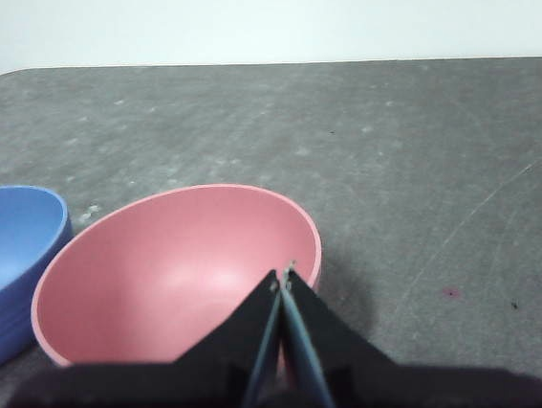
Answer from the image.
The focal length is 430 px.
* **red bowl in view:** yes
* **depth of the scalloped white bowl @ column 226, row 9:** not in view
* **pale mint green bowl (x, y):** no pale mint green bowl in view
